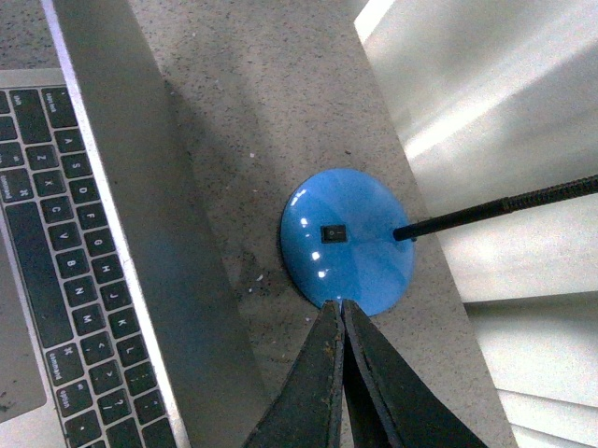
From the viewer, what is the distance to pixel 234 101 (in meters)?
0.34

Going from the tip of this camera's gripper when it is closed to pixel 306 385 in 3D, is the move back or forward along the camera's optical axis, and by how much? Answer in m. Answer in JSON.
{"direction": "back", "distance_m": 0.033}

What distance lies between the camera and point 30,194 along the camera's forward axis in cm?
24.4

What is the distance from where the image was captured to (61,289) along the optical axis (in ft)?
0.78

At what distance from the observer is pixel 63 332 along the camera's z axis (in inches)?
9.12

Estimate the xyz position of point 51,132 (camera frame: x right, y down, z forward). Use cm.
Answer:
(-17.5, -6.8, 26.0)

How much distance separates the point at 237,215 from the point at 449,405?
0.892 ft

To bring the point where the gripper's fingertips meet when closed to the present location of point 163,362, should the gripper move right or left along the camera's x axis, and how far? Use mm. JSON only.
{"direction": "left", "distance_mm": 42}

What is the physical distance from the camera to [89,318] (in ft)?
0.79

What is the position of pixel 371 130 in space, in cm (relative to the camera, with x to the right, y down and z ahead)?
(7.8, -10.7, 40.4)

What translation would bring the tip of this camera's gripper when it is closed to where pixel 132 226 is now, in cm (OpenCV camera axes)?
(-5.5, -2.3, 0.3)

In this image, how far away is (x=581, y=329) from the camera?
31.5 cm

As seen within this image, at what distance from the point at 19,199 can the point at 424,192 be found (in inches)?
14.64

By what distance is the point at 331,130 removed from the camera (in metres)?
0.38

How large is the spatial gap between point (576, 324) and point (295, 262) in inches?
9.84

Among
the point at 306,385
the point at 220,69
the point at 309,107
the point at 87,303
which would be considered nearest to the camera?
the point at 306,385

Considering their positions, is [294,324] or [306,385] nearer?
[306,385]

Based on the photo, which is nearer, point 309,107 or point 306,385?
point 306,385

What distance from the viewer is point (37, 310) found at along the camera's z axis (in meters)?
0.23

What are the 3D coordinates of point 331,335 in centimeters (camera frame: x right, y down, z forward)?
(0.7, 2.4, 8.2)

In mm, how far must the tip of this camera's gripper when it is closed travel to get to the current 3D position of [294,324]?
215

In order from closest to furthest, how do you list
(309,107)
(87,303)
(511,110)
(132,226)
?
(132,226)
(87,303)
(511,110)
(309,107)

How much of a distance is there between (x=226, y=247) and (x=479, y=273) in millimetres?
256

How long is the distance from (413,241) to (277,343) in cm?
16.3

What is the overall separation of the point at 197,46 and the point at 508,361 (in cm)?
42.7

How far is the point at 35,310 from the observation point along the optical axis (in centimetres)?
22.9

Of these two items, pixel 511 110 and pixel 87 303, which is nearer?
pixel 87 303
